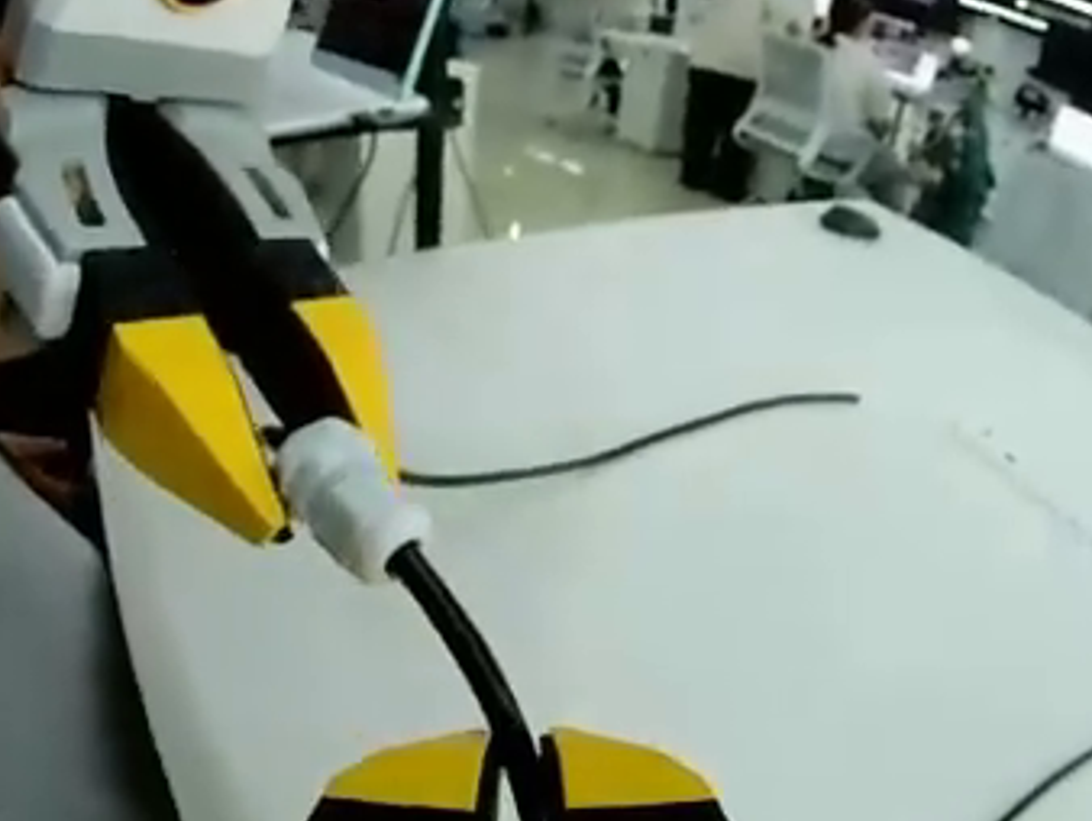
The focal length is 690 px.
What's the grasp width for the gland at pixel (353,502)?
0.7 inches.
